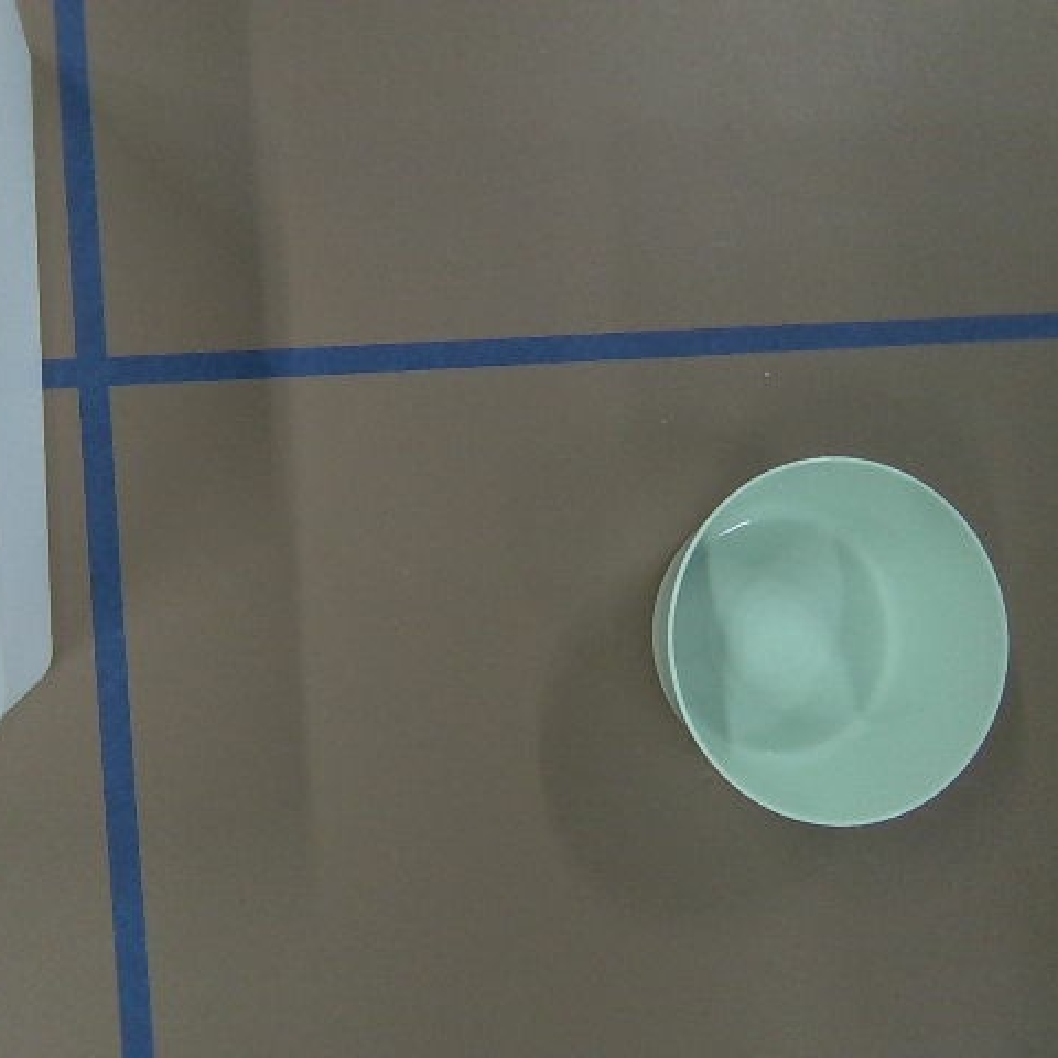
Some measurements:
Operator: What's the actual width across the bowl at x=834, y=640?
A: 0.23 metres
B: 0.12 metres
C: 0.06 metres
Robot: B
